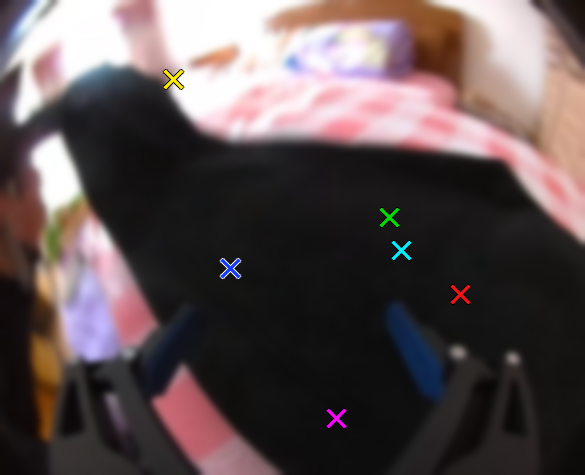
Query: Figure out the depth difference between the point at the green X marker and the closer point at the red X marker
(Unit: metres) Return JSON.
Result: {"answer_m": 0.052}
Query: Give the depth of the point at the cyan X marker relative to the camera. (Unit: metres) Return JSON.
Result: {"answer_m": 0.170}
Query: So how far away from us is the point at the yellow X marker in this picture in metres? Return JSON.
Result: {"answer_m": 2.790}
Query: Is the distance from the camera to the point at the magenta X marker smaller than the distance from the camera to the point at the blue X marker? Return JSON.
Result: {"answer": true}
